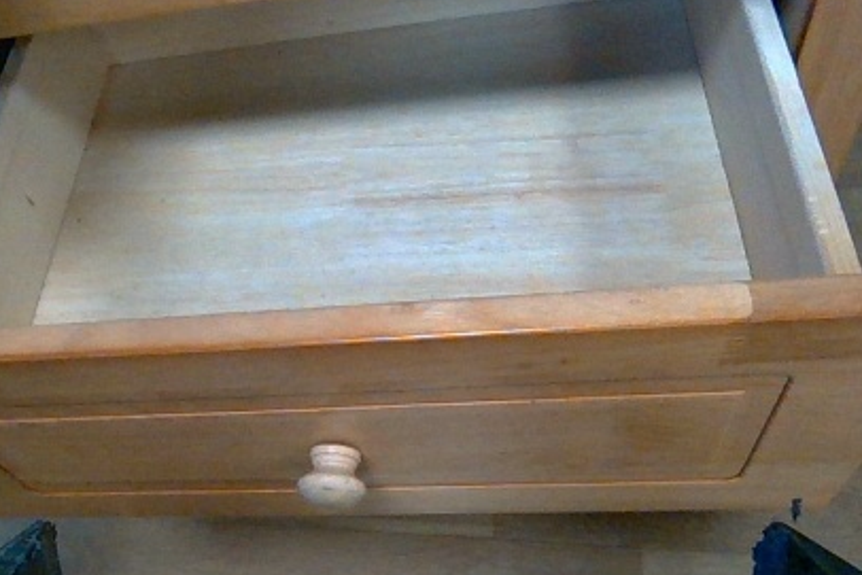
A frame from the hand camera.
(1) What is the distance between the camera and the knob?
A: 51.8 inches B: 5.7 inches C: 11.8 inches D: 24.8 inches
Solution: C
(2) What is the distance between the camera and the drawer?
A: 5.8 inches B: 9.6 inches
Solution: B
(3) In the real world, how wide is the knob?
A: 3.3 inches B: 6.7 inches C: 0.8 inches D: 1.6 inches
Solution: C
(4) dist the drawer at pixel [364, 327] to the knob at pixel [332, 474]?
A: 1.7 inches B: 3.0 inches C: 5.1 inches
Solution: B
